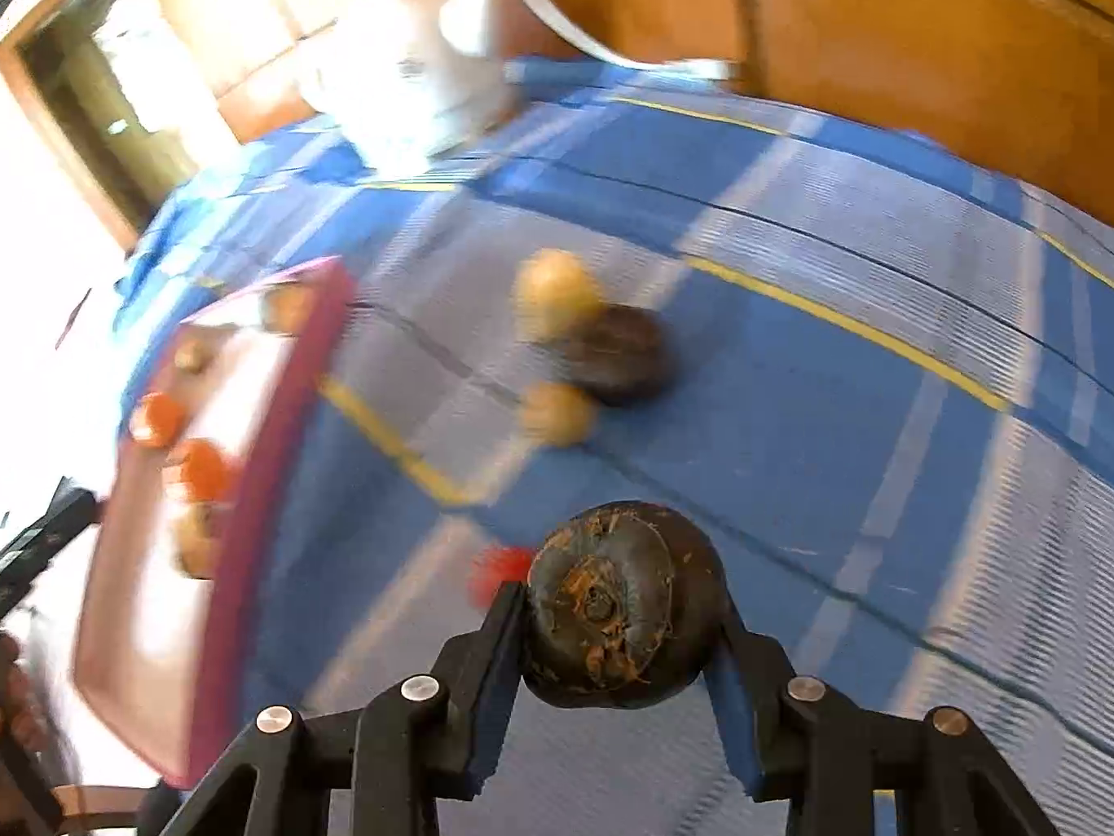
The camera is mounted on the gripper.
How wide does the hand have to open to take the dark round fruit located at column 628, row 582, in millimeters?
40mm

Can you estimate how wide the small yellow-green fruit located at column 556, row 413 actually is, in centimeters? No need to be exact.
3cm

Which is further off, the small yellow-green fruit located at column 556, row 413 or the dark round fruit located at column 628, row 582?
the small yellow-green fruit

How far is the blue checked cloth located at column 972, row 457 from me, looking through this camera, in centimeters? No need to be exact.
16cm

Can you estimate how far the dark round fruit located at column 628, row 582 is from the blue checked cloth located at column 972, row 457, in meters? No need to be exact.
0.16m

